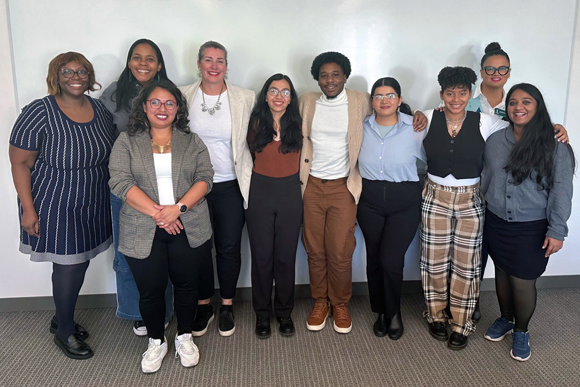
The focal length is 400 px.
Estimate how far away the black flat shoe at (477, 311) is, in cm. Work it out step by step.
Edges: (479, 298), (472, 319)
Actual size across the line of sight ≈ 16.3 cm
Apparent size = √((479 − 472)² + (319 − 298)²) = 22 px
Distance = focal length × actual size / apparent size = 400 × 16.3 / 22 = 296.4 cm
